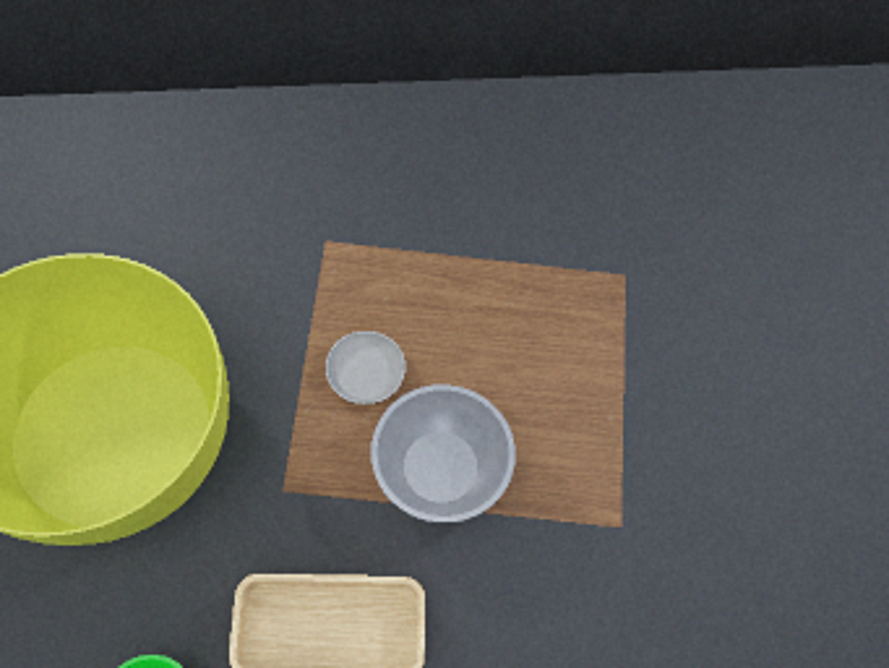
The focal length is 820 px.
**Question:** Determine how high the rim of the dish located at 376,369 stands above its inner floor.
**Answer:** ~1.0 centimetres

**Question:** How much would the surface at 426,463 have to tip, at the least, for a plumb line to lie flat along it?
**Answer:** ~90 deg

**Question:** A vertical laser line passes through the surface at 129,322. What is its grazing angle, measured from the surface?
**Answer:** ~24 deg

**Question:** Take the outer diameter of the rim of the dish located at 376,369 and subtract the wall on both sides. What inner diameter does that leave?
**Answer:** ~6.3 centimetres

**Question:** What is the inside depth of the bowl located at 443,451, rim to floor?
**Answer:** ~3.9 centimetres

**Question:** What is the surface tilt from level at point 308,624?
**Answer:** ~0 deg

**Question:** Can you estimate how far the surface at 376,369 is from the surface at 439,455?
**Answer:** ~9.2 centimetres

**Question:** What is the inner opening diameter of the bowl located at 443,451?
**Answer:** ~10.1 centimetres

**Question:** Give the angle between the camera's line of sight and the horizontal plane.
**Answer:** ~63 deg

